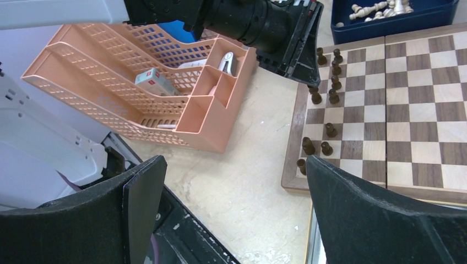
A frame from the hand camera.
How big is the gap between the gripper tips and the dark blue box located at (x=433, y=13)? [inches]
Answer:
16.8 in
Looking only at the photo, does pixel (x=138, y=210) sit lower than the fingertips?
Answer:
yes
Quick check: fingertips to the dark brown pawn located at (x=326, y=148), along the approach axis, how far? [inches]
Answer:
4.9 in
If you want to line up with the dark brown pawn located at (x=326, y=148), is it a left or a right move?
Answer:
right
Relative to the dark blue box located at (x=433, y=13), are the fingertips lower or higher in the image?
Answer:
lower
